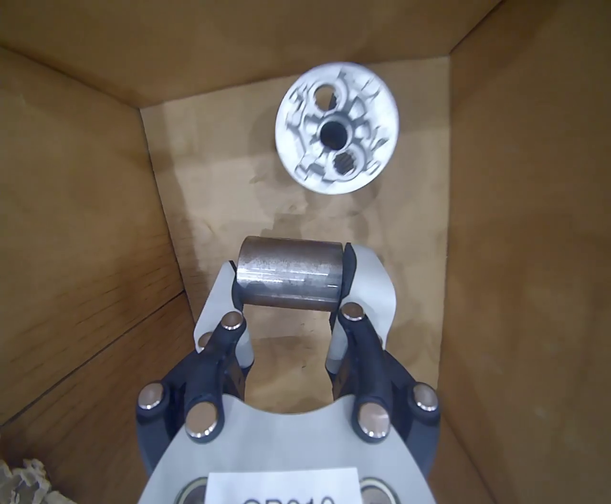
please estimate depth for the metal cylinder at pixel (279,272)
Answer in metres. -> 0.108 m
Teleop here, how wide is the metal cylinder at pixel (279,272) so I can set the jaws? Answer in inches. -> 1.3 in
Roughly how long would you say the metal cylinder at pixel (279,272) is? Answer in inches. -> 1.9 in
